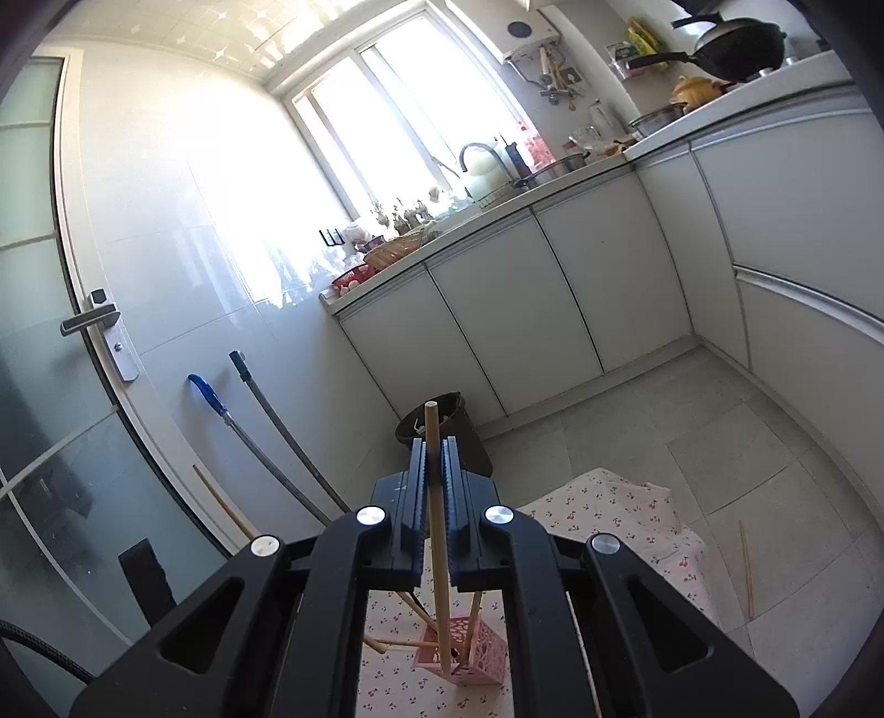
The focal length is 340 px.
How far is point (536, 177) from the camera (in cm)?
109.9
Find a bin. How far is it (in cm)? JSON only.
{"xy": [456, 422], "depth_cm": 104.6}
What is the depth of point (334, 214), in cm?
160.1
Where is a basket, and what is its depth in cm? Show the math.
Location: (388, 253)
Endpoints: (368, 264), (421, 235)
Apparent size = √((421 − 368)² + (264 − 235)²) = 60 px
Physical size ≈ 23.4 cm
Distance from the camera = focal length × physical size / apparent size = 340 × 23.4 / 60 = 132.6 cm
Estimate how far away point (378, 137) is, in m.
1.554
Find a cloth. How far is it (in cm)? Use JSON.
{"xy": [600, 500], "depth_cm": 48.2}
